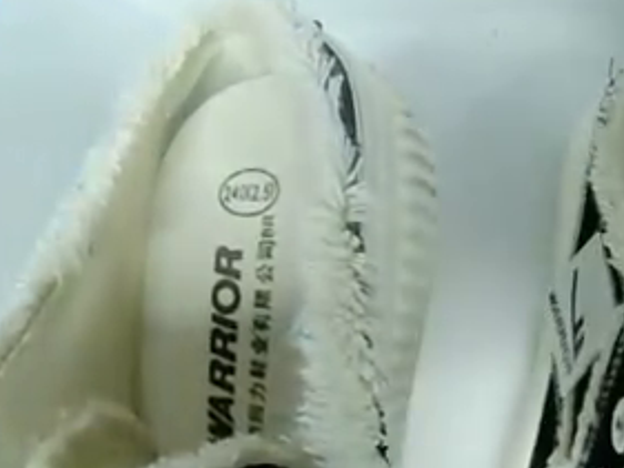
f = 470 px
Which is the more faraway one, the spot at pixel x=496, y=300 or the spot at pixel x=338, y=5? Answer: The spot at pixel x=338, y=5
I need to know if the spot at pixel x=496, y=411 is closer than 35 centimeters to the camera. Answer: Yes
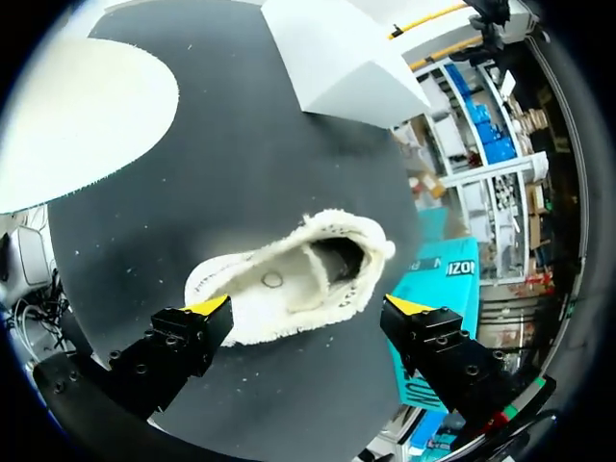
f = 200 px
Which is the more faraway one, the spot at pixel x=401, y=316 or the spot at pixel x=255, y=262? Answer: The spot at pixel x=255, y=262
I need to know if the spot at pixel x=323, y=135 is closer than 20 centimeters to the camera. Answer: No
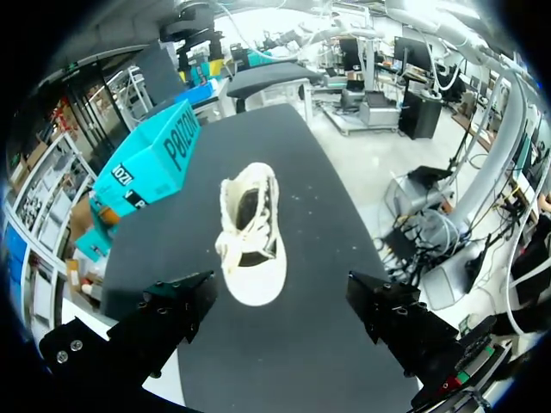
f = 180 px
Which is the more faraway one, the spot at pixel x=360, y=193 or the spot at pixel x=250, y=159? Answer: The spot at pixel x=360, y=193
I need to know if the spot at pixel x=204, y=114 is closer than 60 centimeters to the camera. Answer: No
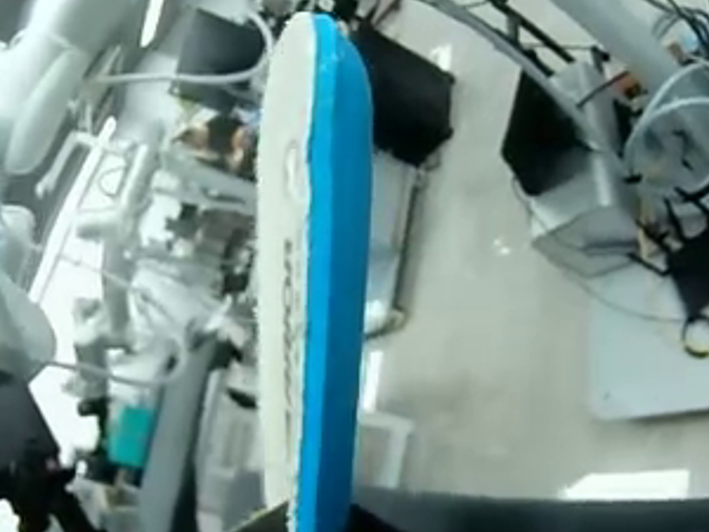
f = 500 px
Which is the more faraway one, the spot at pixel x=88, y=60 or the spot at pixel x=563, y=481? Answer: The spot at pixel x=563, y=481
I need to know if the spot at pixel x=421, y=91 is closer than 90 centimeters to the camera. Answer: No
